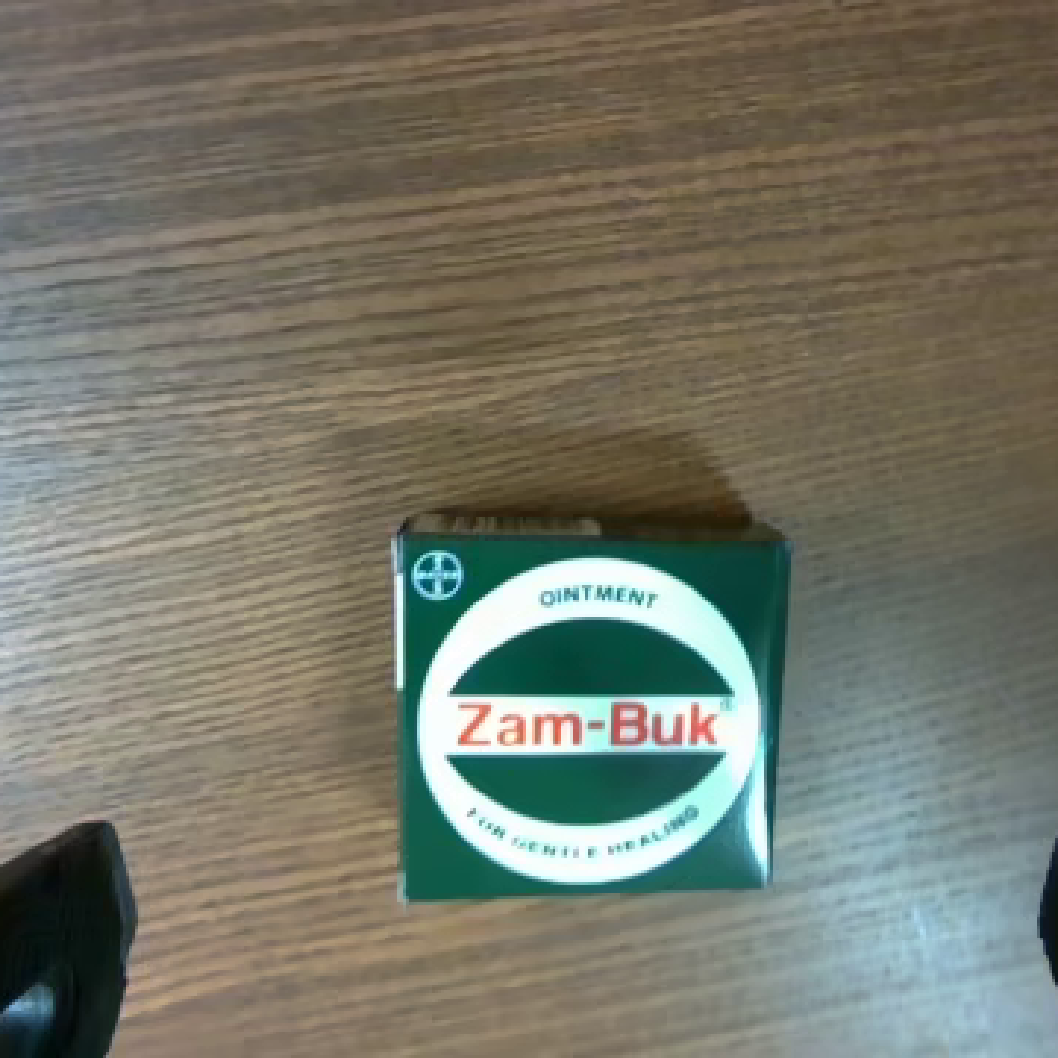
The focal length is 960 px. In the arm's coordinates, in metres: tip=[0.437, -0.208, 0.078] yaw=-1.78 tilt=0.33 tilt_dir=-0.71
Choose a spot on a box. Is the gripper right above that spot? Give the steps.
Box: pixel (592, 633)
Where the gripper would land: (551, 685)
Gap right in the picture ≈ 0.007 m
Gap up in the picture ≈ 0.008 m
Picture right, in the arm's axes = (cos(yaw), sin(yaw)) = (cos(-1.78), sin(-1.78)) = (-0.208, -0.978)
Picture up, in the arm's axes = (-sin(yaw), cos(yaw)) = (0.978, -0.208)
Move = gap right × picture right + gap up × picture up = 0.007 × (-0.208, -0.978) + 0.008 × (0.978, -0.208) = (0.006, -0.009) m
Goal = tip + move = (0.437, -0.208) + (0.006, -0.009) = (0.443, -0.217) m
Distance to move = √(0.006² + (-0.009)²) = 0.011 m
Lined up (within 0.02 m)? 0.011 < 0.02, so yes
